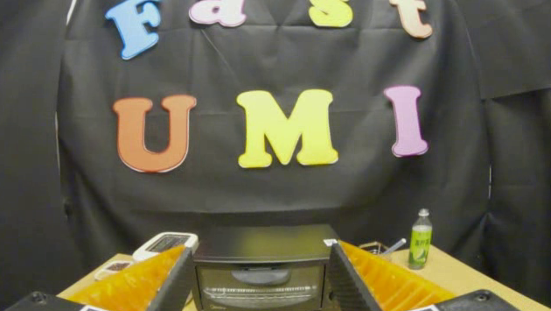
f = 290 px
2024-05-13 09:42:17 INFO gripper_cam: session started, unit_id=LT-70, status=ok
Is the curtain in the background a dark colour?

Yes, it's black

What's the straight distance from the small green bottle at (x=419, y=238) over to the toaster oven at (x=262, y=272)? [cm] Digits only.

46.3

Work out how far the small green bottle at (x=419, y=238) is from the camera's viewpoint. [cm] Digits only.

69.0

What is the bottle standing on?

The bottle is standing on a light wooden-looking table.

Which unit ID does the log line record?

LT-70

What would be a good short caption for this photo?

Robot gripper facing a toaster oven

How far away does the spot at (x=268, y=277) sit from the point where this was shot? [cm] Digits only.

48.7

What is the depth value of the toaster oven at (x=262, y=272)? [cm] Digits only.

49.4

